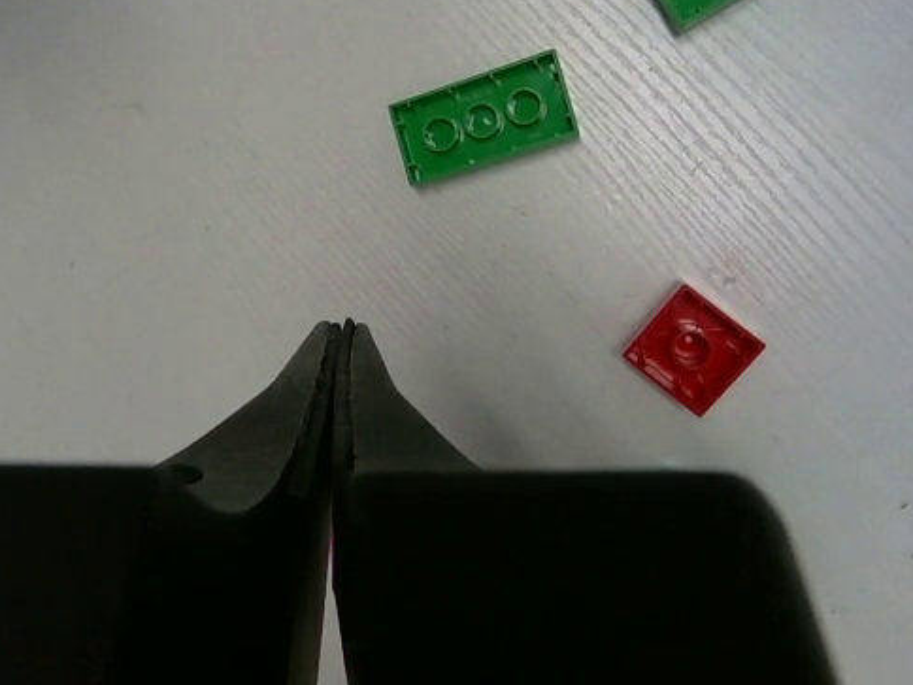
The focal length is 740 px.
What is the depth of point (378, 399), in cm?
10.3
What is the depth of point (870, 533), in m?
0.25
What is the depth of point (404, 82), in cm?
28.8
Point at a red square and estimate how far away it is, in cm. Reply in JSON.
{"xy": [689, 350], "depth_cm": 24.6}
